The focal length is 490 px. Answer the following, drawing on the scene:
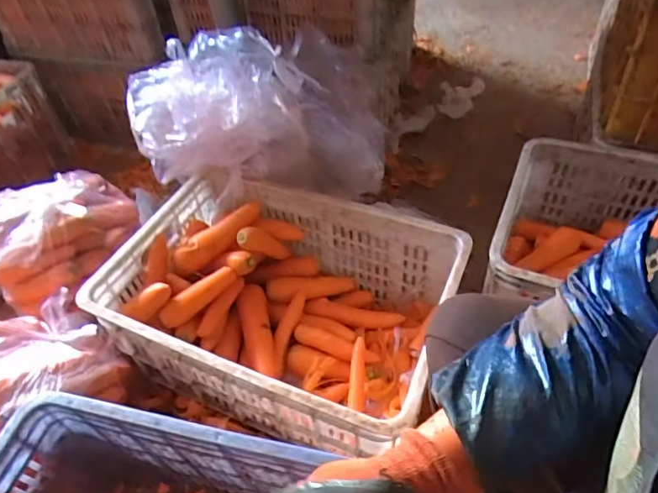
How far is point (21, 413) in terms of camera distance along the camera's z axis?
1.996 ft

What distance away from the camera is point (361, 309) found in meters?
0.960

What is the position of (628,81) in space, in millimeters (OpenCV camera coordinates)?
(510, -282, 829)

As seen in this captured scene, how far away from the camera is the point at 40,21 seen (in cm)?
134.3

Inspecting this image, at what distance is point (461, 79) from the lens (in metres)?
1.755

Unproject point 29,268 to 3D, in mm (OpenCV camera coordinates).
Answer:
(-502, 37, 813)

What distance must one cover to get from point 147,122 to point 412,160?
31.90 inches

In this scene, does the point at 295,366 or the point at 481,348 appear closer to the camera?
the point at 481,348

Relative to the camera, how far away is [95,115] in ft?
5.150

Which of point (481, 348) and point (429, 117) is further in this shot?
point (429, 117)

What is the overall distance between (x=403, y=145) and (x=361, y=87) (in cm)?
29.7

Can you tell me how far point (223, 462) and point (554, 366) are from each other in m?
0.445

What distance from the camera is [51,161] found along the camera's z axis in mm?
1442

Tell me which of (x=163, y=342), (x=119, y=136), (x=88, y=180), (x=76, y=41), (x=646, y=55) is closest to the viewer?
(x=163, y=342)

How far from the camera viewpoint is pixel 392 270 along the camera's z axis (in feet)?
3.054

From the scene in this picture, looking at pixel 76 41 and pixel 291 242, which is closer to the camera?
pixel 291 242

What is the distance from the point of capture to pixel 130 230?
91.2cm

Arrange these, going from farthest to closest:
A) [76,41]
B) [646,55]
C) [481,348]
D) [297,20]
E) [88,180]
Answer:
[76,41] > [297,20] > [88,180] > [646,55] > [481,348]

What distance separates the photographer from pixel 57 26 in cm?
133.4

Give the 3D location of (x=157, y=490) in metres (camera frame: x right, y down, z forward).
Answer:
(-0.281, 0.401, 0.794)

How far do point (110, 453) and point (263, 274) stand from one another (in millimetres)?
401

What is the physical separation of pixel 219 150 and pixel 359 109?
473 mm

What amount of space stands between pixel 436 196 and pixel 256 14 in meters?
0.682
